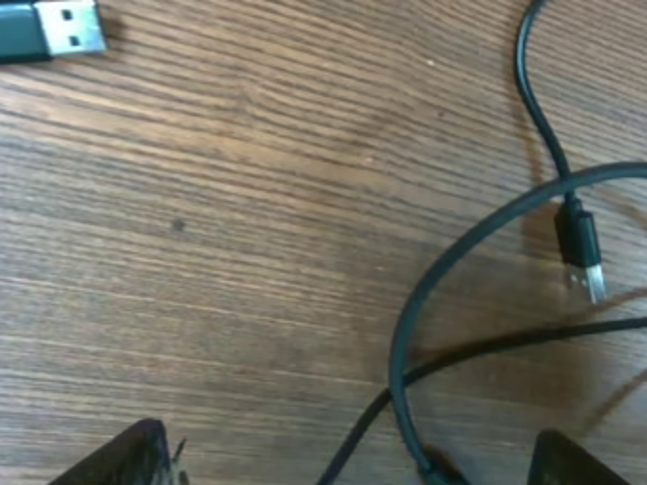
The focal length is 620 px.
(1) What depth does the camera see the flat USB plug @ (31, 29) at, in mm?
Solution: 144
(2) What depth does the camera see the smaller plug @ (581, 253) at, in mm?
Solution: 194
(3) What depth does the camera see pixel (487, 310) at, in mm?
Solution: 195
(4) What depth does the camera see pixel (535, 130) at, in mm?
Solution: 190
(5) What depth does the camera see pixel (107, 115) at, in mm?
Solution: 158
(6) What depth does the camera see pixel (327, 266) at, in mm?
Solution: 179
